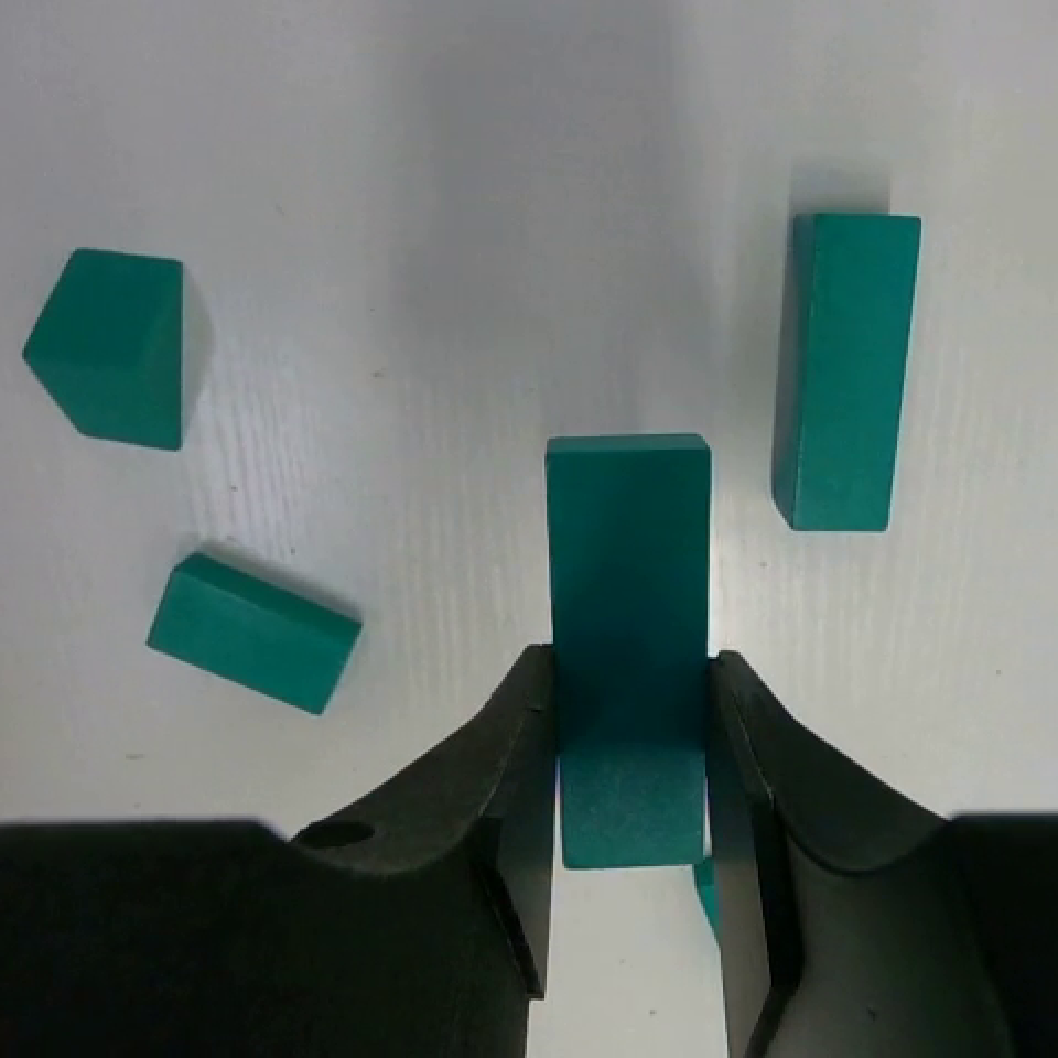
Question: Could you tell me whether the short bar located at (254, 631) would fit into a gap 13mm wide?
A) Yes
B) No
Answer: B

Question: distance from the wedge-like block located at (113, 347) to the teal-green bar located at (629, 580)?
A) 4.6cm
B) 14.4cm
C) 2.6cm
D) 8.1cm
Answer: B

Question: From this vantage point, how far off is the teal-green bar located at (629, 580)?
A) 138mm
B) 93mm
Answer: A

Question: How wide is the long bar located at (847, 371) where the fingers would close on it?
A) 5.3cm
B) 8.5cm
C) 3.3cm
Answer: C

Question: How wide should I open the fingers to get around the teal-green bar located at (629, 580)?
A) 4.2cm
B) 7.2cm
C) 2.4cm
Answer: C

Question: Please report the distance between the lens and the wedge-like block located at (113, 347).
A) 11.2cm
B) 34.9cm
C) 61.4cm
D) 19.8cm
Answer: D

